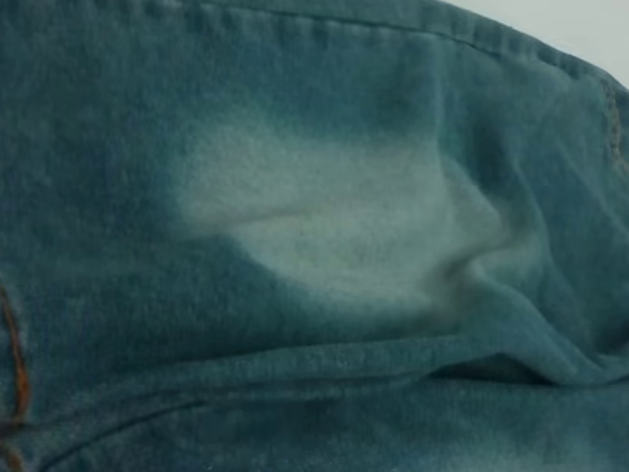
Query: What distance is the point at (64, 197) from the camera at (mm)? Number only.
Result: 257
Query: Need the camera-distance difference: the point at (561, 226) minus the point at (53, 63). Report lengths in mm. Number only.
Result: 150
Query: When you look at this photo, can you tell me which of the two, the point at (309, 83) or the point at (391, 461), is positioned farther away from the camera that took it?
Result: point at (309, 83)
